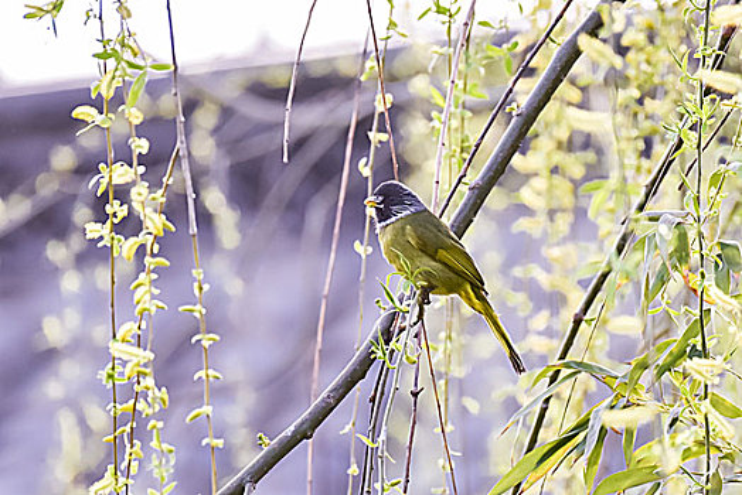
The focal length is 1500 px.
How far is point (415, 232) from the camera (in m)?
1.29
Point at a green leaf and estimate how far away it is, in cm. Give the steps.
Pixel: (578, 368)
Endpoints: (534, 378), (618, 374)
Apparent size = √((618 - 534)² + (378 - 374)²) = 84 px
Actual size ≈ 6.3 cm
Depth = focal length × actual size / apparent size = 1500 × 6.3 / 84 = 112.5 cm
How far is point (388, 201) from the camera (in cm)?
136.9
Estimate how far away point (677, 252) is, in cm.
103.2
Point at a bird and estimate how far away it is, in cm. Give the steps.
Pixel: (432, 255)
Endpoints: (374, 190), (524, 371)
Apparent size = √((524 - 374)² + (371 - 190)²) = 235 px
Actual size ≈ 20.2 cm
Depth = focal length × actual size / apparent size = 1500 × 20.2 / 235 = 128.9 cm
